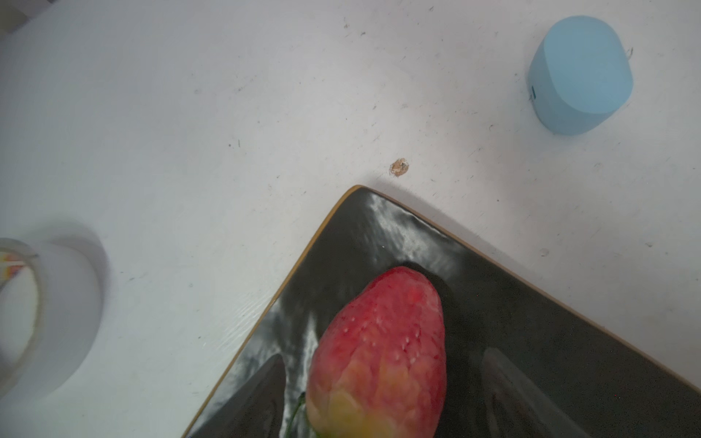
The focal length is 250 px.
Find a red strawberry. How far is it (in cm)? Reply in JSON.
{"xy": [376, 385], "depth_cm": 8.5}
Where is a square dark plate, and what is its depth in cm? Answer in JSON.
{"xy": [612, 390], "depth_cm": 10.9}
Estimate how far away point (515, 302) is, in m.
0.118
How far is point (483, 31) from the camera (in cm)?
17.4
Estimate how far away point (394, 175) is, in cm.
15.6
